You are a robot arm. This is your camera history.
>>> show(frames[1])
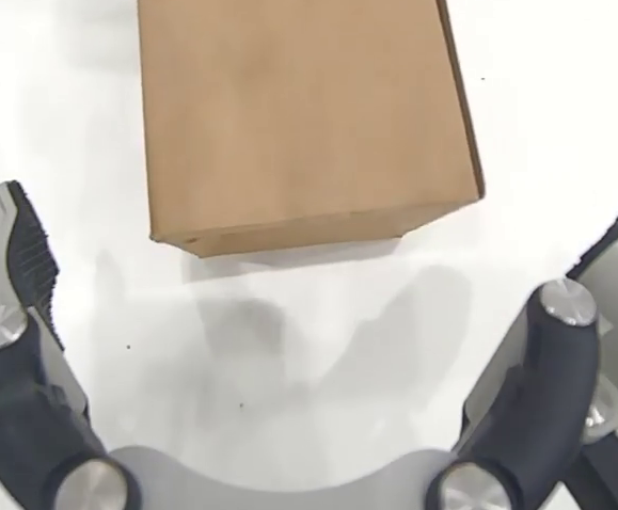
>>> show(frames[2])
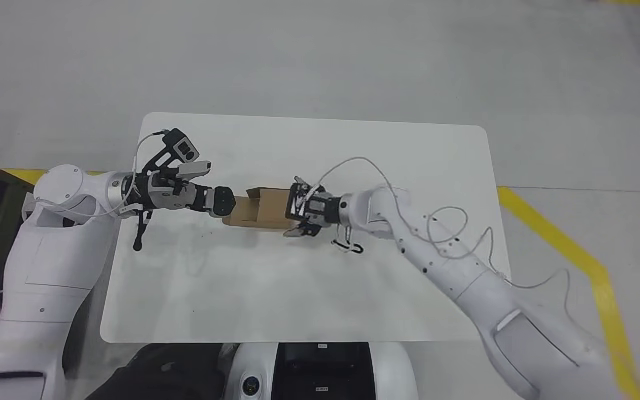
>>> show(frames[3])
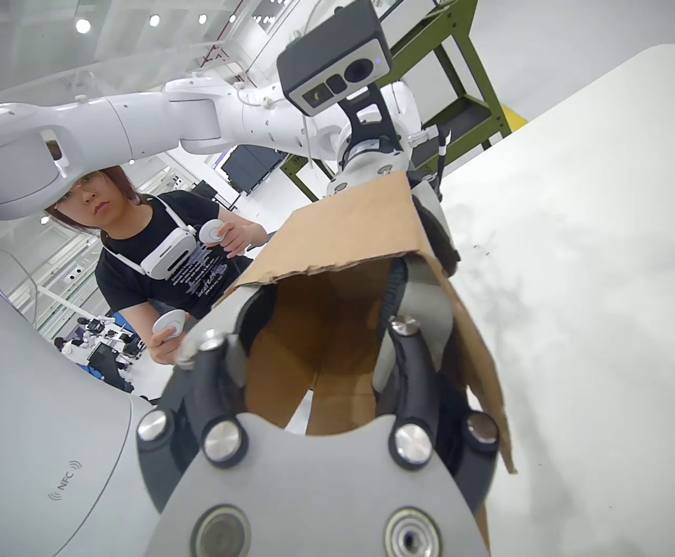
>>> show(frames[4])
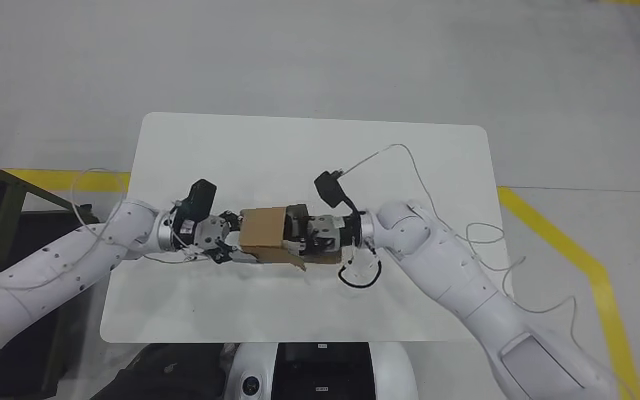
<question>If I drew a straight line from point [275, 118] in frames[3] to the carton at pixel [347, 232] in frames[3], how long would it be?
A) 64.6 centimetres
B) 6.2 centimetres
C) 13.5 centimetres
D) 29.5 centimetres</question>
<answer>D</answer>
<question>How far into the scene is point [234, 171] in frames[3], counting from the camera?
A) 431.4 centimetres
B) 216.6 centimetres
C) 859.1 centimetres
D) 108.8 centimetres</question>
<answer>A</answer>
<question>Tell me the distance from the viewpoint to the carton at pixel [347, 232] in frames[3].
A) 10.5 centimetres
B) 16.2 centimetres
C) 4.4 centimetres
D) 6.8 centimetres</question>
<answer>A</answer>
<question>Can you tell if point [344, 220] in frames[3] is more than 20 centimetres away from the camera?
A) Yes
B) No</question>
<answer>B</answer>
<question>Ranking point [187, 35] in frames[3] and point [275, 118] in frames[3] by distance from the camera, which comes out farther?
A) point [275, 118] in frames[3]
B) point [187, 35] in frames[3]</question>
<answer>B</answer>
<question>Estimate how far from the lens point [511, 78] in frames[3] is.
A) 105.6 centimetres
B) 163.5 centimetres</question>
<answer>B</answer>
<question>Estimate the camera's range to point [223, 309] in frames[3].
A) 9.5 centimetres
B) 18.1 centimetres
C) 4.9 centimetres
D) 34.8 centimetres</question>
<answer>A</answer>
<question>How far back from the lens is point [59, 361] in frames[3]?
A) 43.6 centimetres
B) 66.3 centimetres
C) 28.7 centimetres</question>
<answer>C</answer>
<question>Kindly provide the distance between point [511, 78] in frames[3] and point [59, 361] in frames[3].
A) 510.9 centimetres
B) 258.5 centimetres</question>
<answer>B</answer>
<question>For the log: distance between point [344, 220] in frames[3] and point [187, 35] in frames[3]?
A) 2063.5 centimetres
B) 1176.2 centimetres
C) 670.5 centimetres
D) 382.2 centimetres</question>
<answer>C</answer>
